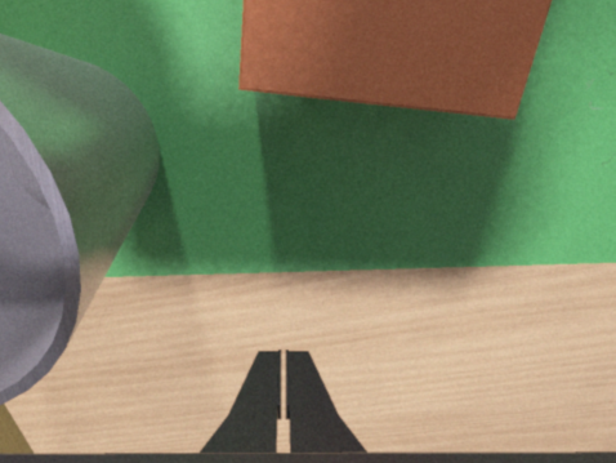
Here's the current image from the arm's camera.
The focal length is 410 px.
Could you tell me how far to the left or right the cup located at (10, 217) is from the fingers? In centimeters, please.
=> 10.3 cm to the left, more or less.
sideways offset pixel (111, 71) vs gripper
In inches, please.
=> Around 2.5 in to the left.
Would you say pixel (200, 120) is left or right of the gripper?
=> Left, as far as I can tell.
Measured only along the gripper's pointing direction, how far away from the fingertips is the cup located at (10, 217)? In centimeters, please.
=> The cup located at (10, 217) is 4.6 cm ahead.
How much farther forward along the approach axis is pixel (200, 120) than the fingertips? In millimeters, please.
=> Pixel (200, 120) is 61 mm ahead.
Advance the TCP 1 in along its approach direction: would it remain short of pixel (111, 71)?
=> Yes
